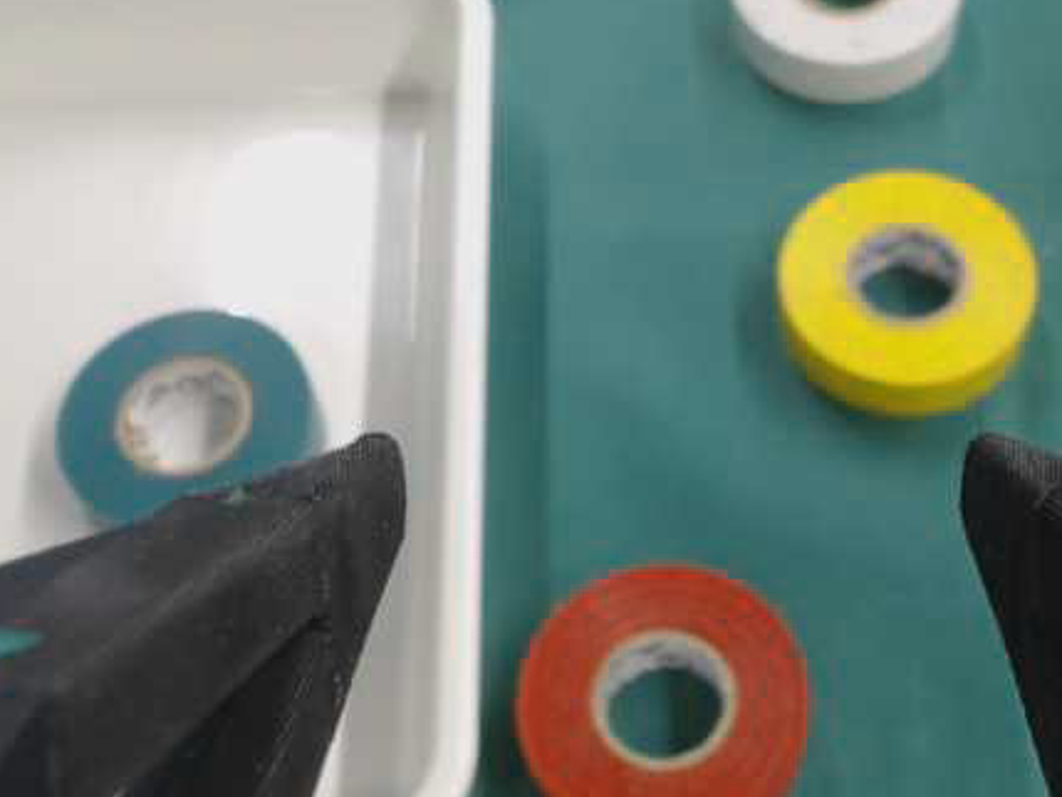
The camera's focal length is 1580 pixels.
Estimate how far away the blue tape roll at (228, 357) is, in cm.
42.9
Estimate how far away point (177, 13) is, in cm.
50.0
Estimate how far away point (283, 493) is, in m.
0.139
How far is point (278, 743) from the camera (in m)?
0.135
